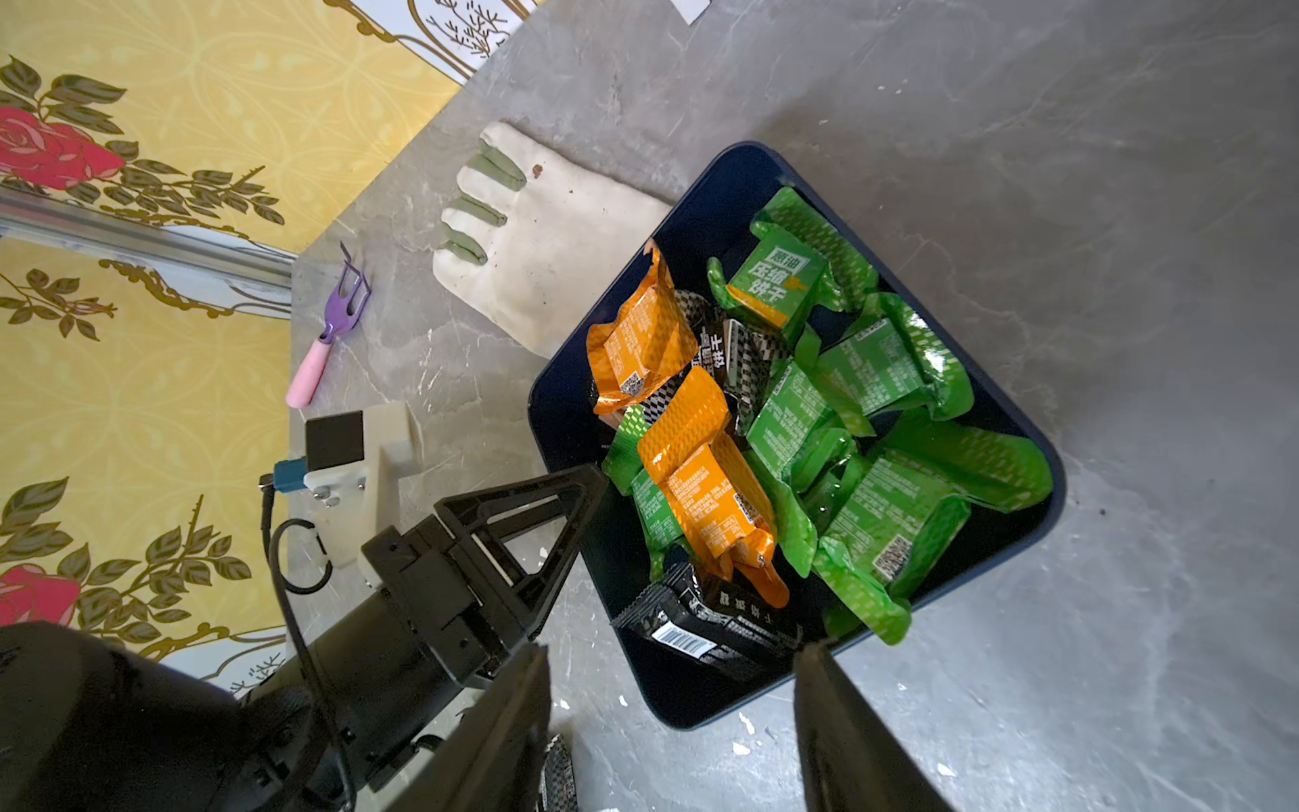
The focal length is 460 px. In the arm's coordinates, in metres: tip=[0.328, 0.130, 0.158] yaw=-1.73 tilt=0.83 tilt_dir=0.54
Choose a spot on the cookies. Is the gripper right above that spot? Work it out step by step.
Cookies: pixel (793, 421)
Spot straight below the gripper: (816, 577)
Offset right in the picture ≈ -0.006 m
Offset up in the picture ≈ 0.058 m
Picture right, in the arm's axes = (cos(yaw), sin(yaw)) = (cos(-1.73), sin(-1.73)) = (-0.159, -0.987)
Picture up, in the arm's axes = (-sin(yaw), cos(yaw)) = (0.987, -0.159)
Move = offset right × picture right + offset up × picture up = -0.006 × (-0.159, -0.987) + 0.058 × (0.987, -0.159) = (0.058, -0.003) m
Goal = tip + move = (0.328, 0.130) + (0.058, -0.003) = (0.386, 0.127) m
Distance to move = √(0.058² + (-0.003)²) = 0.058 m
Lined up (within 0.02 m)? 0.058 ≥ 0.02, so no
